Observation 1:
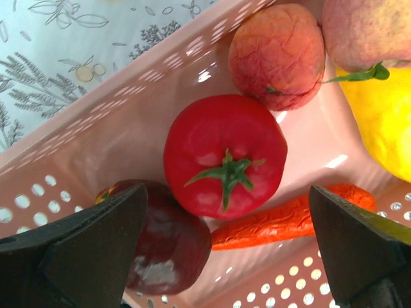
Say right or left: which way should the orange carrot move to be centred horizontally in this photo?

left

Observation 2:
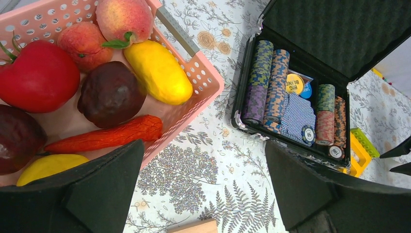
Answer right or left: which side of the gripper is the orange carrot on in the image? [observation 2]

left

